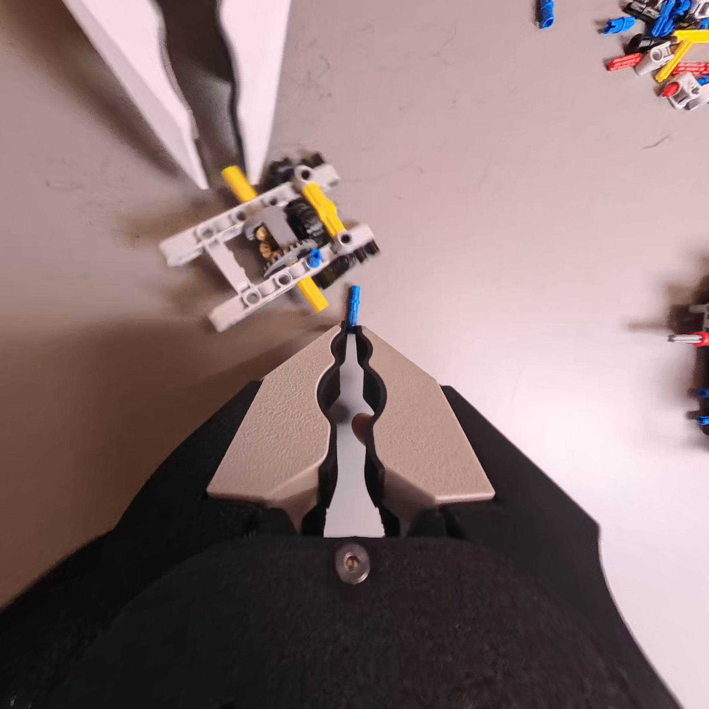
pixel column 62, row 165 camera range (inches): 5.5
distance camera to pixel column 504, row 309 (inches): 6.4
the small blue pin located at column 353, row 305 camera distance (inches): 5.9
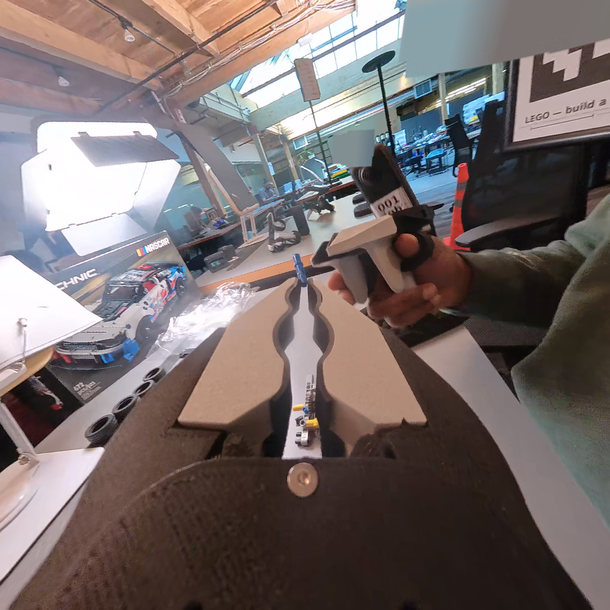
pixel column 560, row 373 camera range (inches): 8.3
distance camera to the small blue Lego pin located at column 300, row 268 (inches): 6.1
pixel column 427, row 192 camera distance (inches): 170.6
